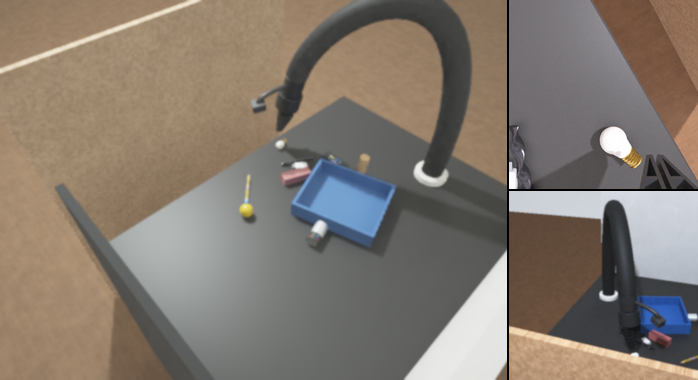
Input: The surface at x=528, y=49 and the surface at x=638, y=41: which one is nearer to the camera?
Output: The surface at x=528, y=49.
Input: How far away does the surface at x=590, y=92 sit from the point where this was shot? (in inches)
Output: 7.1 inches.
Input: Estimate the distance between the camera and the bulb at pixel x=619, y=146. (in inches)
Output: 6.6 inches.
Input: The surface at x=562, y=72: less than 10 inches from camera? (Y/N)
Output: Y.
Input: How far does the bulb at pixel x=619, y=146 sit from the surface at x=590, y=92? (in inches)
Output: 2.0 inches.
